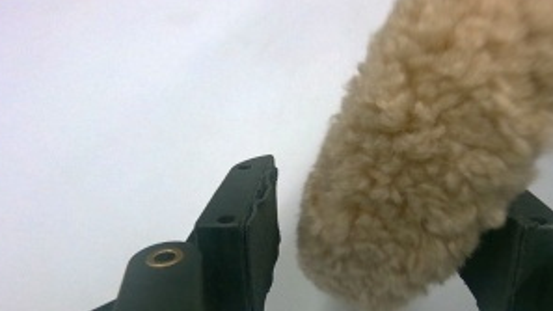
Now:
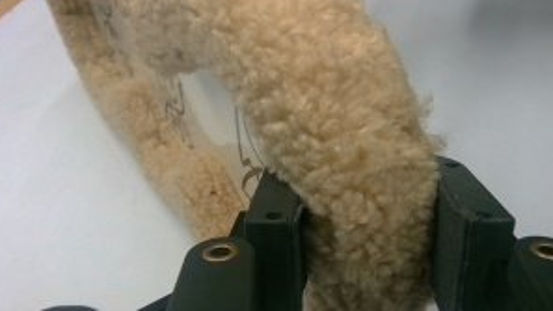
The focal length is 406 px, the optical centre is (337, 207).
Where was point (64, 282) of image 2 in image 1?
[314, 149]
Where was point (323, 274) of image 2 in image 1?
moved
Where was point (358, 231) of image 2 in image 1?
moved
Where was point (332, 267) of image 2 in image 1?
moved
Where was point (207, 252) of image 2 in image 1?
on the gripper
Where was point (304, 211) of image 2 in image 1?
on the gripper
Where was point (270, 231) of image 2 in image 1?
on the gripper
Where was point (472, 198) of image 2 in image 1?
on the gripper
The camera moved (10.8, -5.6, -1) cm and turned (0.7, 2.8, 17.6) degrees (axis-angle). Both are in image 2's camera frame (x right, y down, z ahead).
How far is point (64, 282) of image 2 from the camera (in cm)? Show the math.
Match in image 1: (314, 149)
Lens distortion: small
Without the rotation = (314, 149) rotated by (-0.7, -2.8, -17.6) degrees = (279, 166)
Disparity in x = 279 − 64 = 215 px
Pixels from centre = 279 − 337 = -58 px
Depth = (focal length × move right − pixels from centre × move ahead) / disparity = (406 × 10.8 − (-58) × (-1)) / 215 = (4384.8 − 58) / 215 = 4326.8 / 215 = 20.1 cm
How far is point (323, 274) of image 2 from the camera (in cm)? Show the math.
Match in image 1: it moved, so can't triangulate
Depth by eye ≈ 10.0 cm
